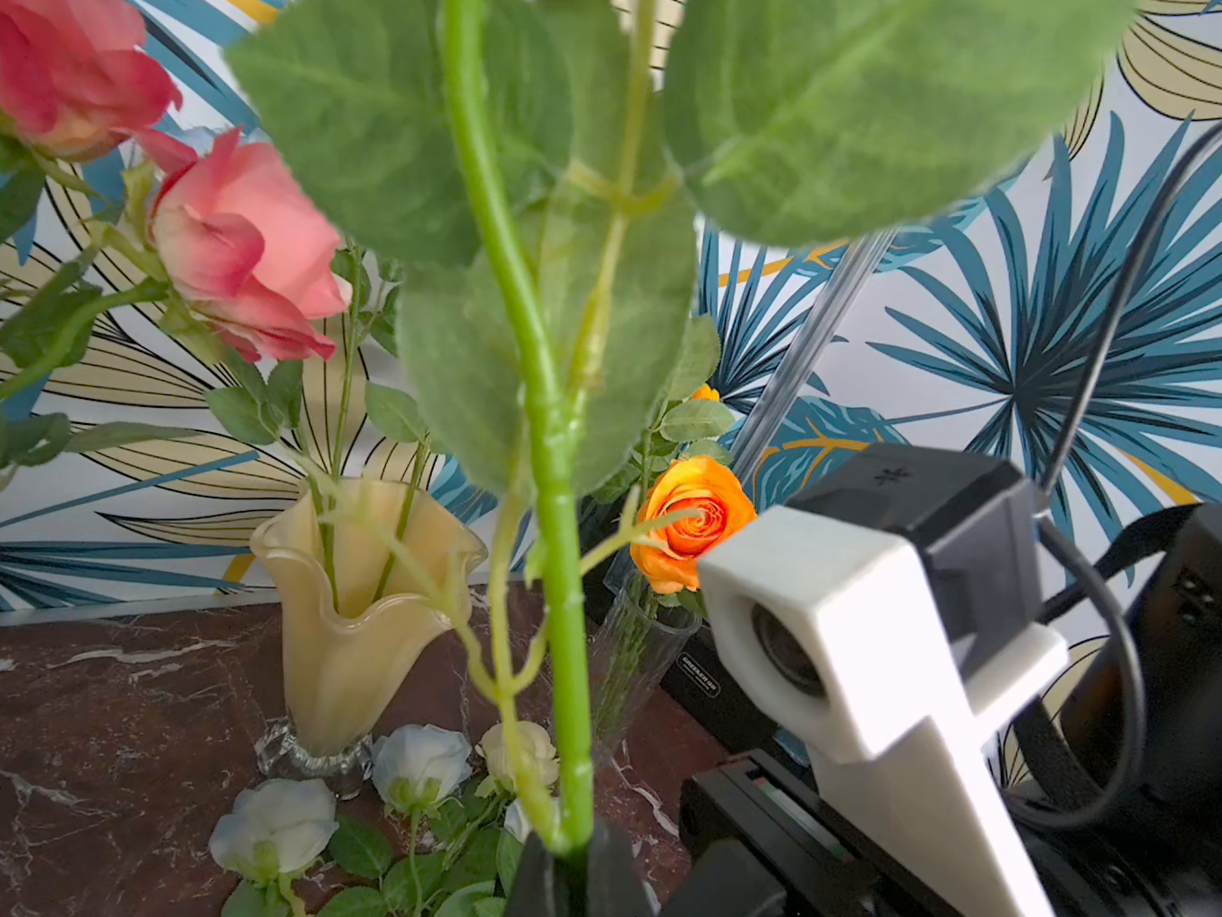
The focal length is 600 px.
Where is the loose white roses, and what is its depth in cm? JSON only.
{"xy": [271, 826], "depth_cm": 40.9}
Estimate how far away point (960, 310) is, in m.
0.73
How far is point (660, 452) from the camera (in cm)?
41.9
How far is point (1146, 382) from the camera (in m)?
0.60
